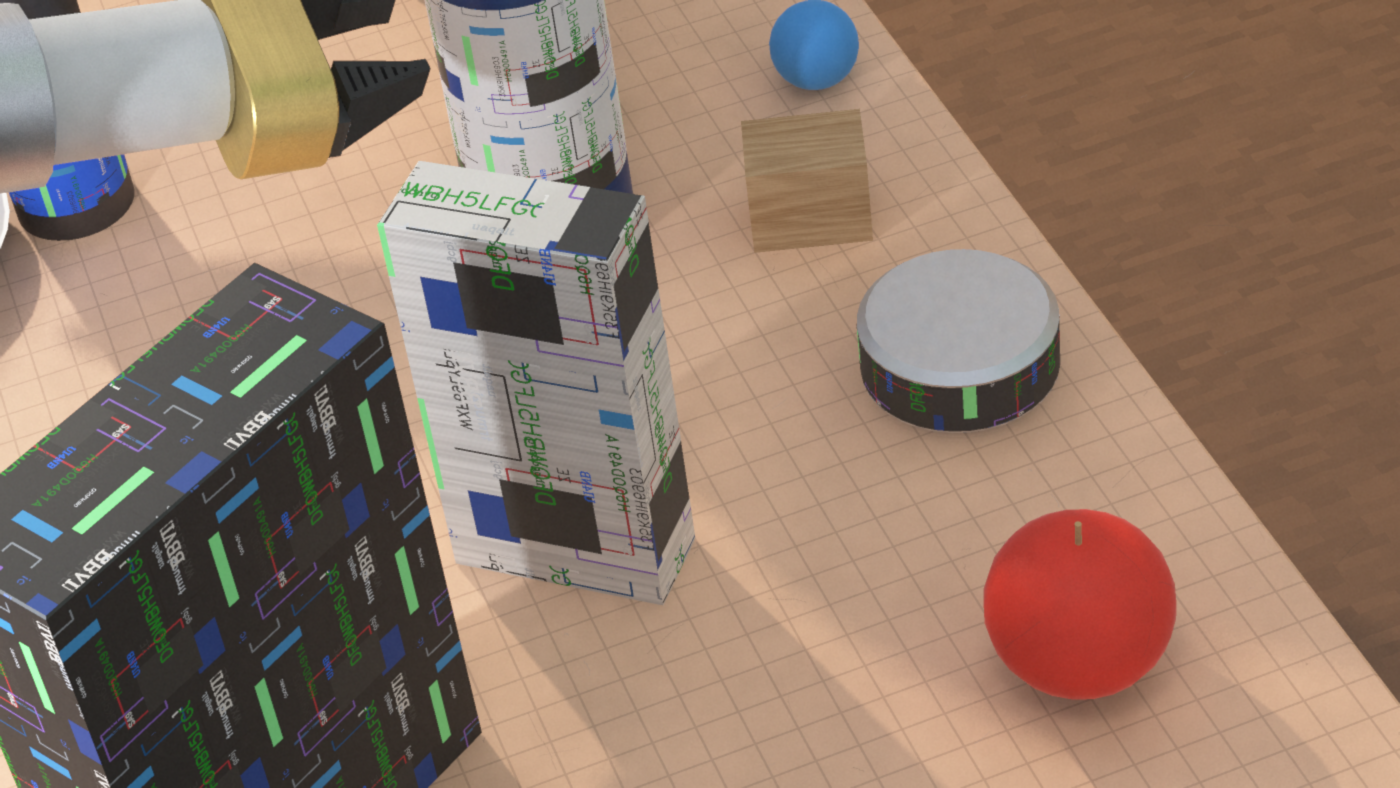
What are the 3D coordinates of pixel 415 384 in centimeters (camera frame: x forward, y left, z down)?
(111.2, 11.0, -0.4)

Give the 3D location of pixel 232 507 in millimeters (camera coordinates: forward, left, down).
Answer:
(937, 152, 37)

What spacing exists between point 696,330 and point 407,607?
0.273 metres

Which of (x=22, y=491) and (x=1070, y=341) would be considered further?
(x=1070, y=341)

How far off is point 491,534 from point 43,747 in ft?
0.824

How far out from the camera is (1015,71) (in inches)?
96.70

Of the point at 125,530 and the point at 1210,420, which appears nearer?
the point at 125,530

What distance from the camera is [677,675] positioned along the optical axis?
44.34 inches

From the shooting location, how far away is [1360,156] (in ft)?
7.644

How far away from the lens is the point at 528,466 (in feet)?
3.681

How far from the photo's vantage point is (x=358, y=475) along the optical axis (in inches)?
38.86

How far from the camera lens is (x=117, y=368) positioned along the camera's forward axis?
1291 mm

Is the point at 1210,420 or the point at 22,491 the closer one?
the point at 22,491

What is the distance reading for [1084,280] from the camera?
7.401 feet

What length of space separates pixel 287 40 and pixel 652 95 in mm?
312

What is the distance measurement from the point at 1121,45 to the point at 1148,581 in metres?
1.466

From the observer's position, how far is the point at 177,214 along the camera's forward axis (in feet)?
4.484
